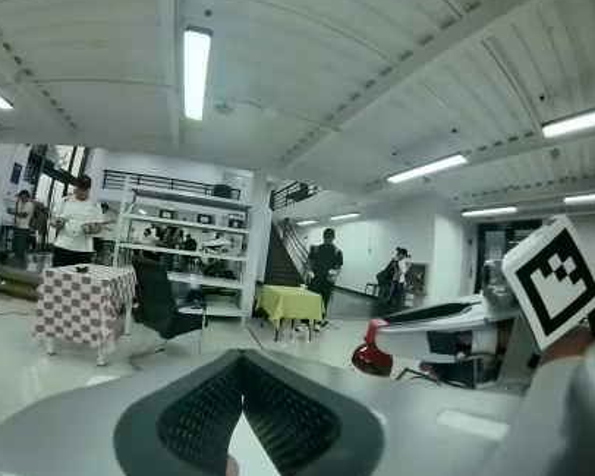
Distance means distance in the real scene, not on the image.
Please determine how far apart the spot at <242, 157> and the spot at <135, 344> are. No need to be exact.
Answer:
About 11 ft, straight-line.
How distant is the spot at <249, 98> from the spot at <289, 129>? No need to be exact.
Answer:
My estimate is 3 ft.
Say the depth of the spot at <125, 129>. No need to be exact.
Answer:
Maybe 9 ft.
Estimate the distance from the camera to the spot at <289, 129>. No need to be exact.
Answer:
10 ft or so.
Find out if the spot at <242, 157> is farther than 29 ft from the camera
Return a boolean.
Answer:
false
